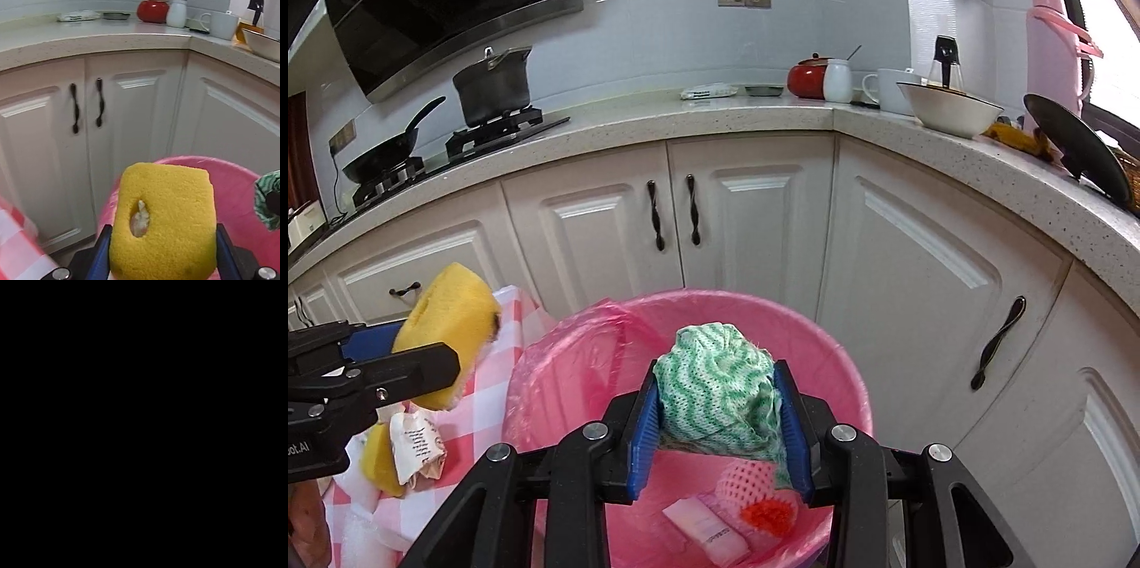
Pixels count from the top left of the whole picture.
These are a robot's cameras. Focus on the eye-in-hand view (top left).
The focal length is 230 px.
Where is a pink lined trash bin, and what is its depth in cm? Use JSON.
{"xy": [243, 185], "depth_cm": 33.7}
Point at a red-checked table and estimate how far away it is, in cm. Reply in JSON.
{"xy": [9, 227], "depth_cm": 27.2}
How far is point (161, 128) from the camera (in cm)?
73.1
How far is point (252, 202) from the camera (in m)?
0.334
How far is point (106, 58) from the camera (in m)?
0.463
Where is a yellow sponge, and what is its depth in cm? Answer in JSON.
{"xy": [165, 227], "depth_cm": 11.1}
